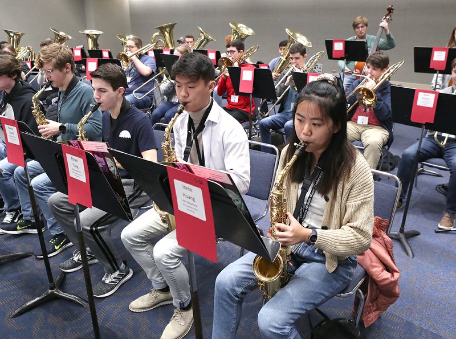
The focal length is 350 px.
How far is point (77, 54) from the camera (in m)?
7.74
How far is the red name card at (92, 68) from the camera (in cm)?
564.5
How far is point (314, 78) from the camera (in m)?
3.88
